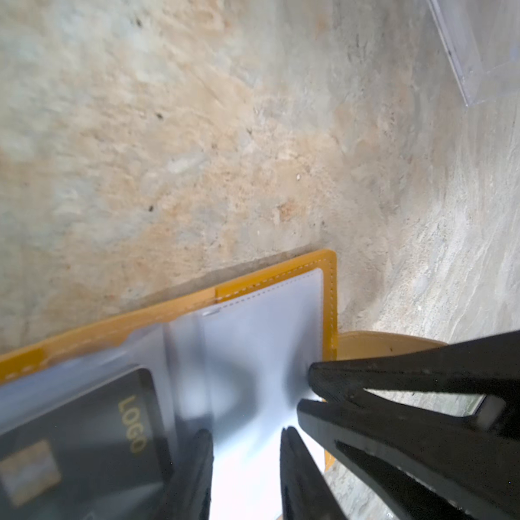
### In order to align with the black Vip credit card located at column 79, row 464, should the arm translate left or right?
left

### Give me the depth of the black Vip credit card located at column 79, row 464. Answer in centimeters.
approx. 6.6 cm

